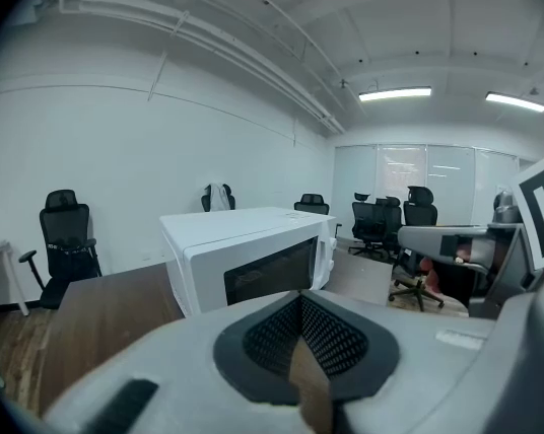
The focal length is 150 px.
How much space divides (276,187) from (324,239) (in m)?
2.362

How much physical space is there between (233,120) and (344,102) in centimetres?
287.1

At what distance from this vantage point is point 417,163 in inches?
88.53

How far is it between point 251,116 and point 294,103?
1221 millimetres

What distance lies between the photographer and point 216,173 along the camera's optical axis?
1943 millimetres

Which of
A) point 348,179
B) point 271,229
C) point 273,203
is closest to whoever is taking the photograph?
point 271,229

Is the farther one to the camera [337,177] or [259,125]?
[337,177]

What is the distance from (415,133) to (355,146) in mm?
1411

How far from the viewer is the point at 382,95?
1708 mm

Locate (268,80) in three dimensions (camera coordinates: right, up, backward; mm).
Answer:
(-113, 1955, -1792)

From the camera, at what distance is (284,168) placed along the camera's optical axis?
9.082 ft

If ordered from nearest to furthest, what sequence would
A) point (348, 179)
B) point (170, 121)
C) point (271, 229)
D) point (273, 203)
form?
point (271, 229), point (170, 121), point (273, 203), point (348, 179)

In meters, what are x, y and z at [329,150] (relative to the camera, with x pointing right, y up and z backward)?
(1.467, 1.764, -3.655)

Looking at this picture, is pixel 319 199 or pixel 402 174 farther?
pixel 402 174

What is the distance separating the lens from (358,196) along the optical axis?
270.0cm

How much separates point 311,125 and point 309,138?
1.174 feet

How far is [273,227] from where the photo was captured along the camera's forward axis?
0.300 m

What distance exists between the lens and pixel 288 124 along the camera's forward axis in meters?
2.678

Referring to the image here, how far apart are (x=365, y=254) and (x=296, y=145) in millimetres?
2553

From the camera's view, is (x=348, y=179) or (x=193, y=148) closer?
(x=193, y=148)

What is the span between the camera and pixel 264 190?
2.524 meters

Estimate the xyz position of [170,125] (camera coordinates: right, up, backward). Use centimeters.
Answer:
(-116.9, 101.4, -145.1)

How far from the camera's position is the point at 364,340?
57mm
